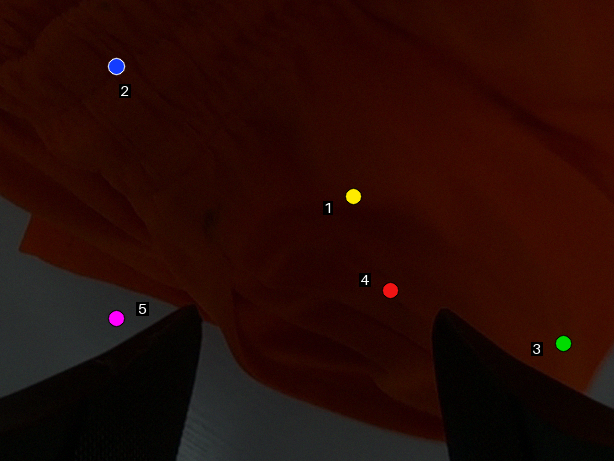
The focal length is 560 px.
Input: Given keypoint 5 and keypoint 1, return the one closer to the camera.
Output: When keypoint 5 and keypoint 1 are compared by distance to the camera, the closer is keypoint 1.
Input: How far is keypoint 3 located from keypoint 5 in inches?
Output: The actual distance between keypoint 3 and keypoint 5 is close to 6.4 inches.
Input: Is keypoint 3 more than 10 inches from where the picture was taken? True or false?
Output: false
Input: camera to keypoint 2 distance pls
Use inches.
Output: The camera depth at keypoint 2 is 5.4 inches.
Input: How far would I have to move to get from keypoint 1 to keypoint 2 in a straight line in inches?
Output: The direct distance between keypoint 1 and keypoint 2 works out to 2.9 inches.
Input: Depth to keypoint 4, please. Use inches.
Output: By my estimate, keypoint 4 is 6.8 inches from the camera.
